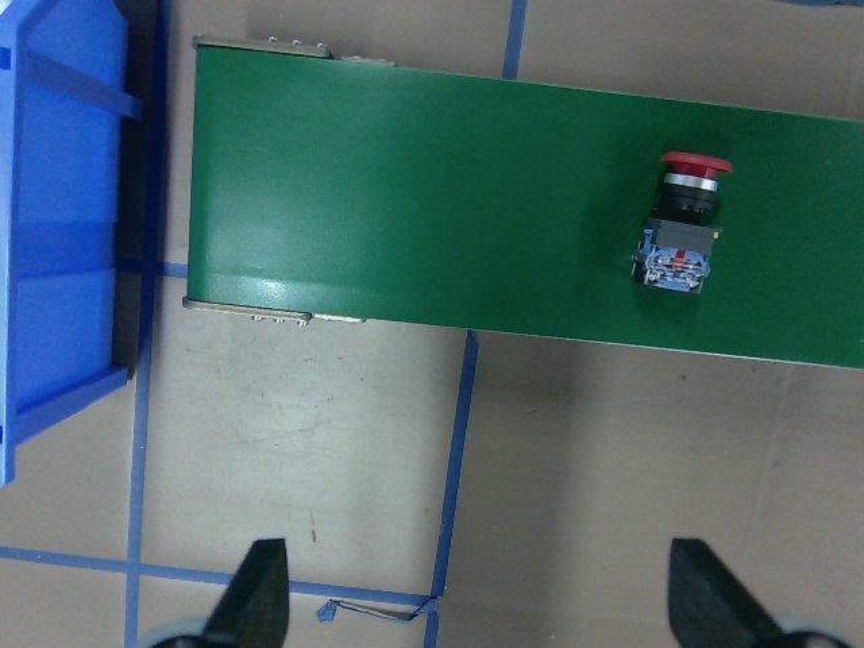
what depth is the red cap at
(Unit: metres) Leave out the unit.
0.361
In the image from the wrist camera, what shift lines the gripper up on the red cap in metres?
0.130 right, 0.128 up
